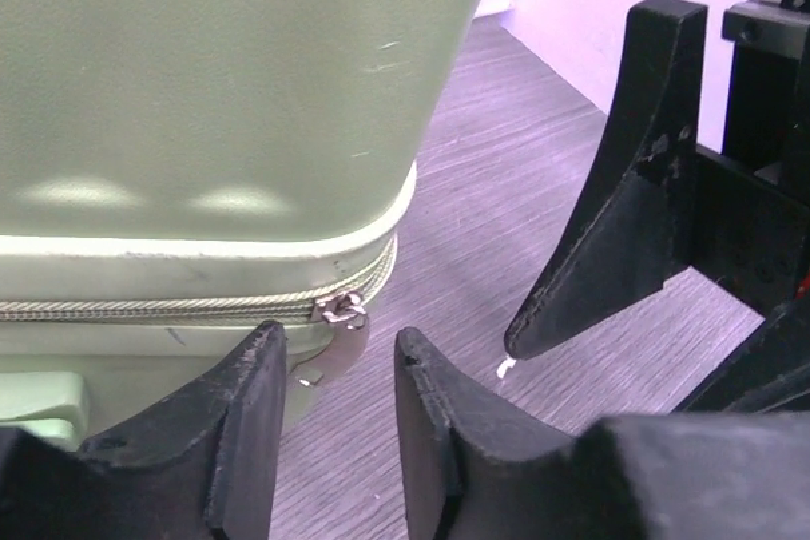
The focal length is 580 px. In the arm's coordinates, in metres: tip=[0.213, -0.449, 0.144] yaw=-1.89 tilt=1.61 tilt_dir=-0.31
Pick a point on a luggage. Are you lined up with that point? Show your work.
Luggage: at (102, 132)
Where the gripper would land if lowered straight down: (339, 340)
Offset right in the picture ≈ -0.057 m
Offset up in the picture ≈ -0.001 m
Picture right, in the arm's axes = (cos(yaw), sin(yaw)) = (cos(-1.89), sin(-1.89)) = (-0.314, -0.949)
Picture up, in the arm's axes = (-sin(yaw), cos(yaw)) = (0.949, -0.314)
Move = offset right × picture right + offset up × picture up = -0.057 × (-0.314, -0.949) + (-0.001) × (0.949, -0.314) = (0.017, 0.054) m
New position = tip + move = (0.213, -0.449) + (0.017, 0.054) = (0.230, -0.395) m
Length of the move = √(0.017² + 0.054²) = 0.057 m
Lined up (within 0.02 m)? 0.057 ≥ 0.02, so no
